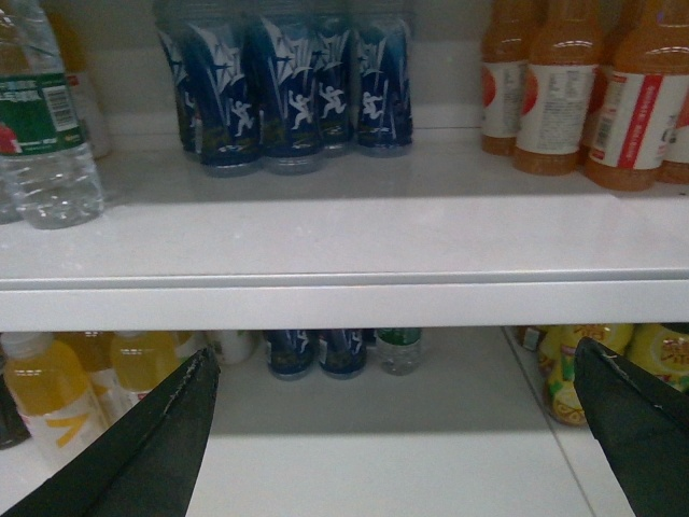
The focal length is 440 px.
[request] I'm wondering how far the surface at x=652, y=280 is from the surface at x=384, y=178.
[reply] ~0.263 m.
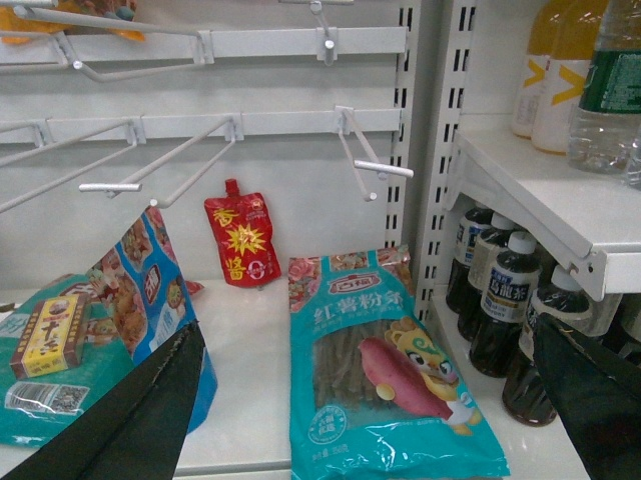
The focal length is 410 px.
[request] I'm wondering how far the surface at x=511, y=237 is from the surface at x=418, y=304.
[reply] ~0.309 m.
